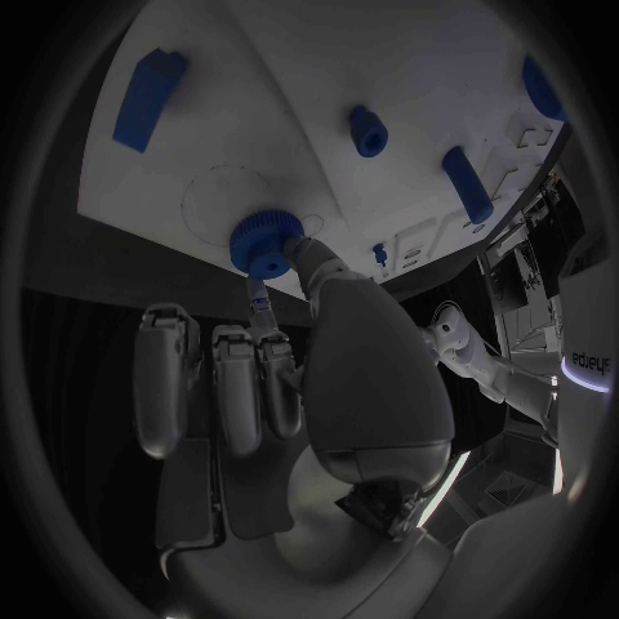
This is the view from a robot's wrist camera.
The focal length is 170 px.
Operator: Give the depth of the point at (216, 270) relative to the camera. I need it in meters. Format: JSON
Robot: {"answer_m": 0.160}
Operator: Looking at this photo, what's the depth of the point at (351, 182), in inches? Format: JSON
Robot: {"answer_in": 3.5}
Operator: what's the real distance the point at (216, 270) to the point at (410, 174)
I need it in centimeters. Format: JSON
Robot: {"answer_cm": 17.7}
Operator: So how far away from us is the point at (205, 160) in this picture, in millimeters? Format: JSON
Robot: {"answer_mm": 67}
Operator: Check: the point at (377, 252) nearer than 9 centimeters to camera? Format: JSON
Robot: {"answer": false}
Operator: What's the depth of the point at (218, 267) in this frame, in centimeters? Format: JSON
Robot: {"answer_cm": 15.7}
